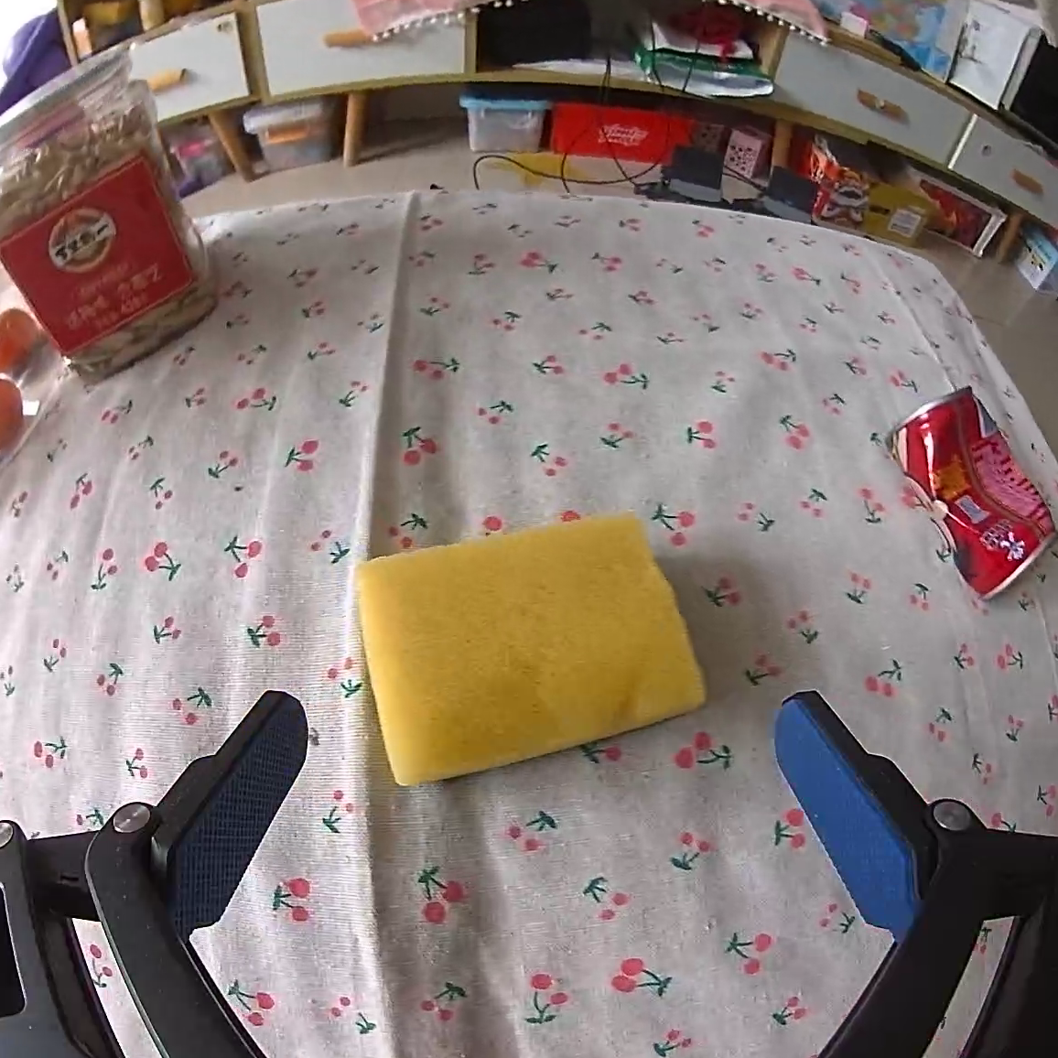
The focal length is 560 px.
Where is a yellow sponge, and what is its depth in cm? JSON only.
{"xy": [525, 641], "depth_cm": 14.0}
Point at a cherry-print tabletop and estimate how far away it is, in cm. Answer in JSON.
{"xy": [563, 332], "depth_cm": 23.7}
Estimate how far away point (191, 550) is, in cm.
17.3
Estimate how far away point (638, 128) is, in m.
0.88
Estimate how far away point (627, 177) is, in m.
0.90
